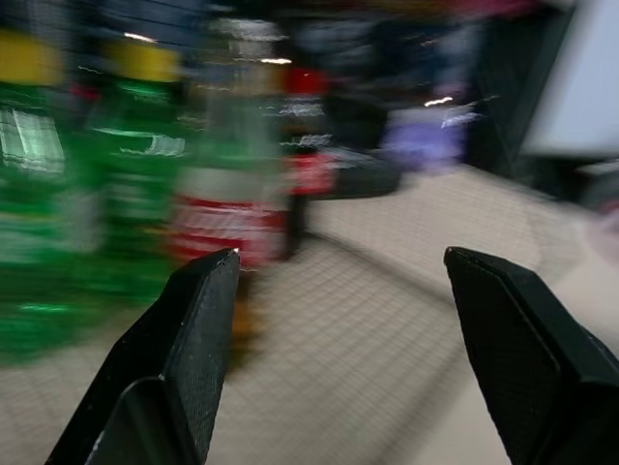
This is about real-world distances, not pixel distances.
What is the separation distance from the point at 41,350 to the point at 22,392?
26 millimetres

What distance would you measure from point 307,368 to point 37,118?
0.192m

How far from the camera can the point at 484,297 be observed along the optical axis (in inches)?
3.21

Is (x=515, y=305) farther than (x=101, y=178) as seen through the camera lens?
No

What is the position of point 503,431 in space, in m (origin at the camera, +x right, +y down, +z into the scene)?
(0.037, 0.038, 0.072)

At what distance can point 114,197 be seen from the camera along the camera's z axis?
20.5 centimetres

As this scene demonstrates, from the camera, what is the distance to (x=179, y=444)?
6.2 cm

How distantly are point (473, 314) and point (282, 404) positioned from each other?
0.150 m

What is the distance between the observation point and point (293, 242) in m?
0.344

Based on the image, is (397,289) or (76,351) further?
(397,289)

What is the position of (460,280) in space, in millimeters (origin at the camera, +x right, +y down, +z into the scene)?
(38, 12, 95)

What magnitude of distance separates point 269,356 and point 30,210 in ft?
0.487

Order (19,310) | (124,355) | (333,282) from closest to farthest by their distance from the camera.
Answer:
(124,355) < (19,310) < (333,282)

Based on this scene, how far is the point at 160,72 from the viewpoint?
0.652 ft

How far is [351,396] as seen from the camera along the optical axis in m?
0.216

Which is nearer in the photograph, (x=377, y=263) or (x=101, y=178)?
(x=101, y=178)

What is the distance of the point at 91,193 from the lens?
0.200 metres

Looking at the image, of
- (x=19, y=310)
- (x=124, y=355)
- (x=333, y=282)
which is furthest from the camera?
(x=333, y=282)

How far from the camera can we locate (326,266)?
1.134ft

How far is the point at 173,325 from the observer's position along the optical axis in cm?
6.5

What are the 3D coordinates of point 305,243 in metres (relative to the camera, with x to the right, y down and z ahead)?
(-0.005, 0.010, 0.378)

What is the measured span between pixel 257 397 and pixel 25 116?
17.7 centimetres

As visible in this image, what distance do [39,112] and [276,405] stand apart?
185 mm
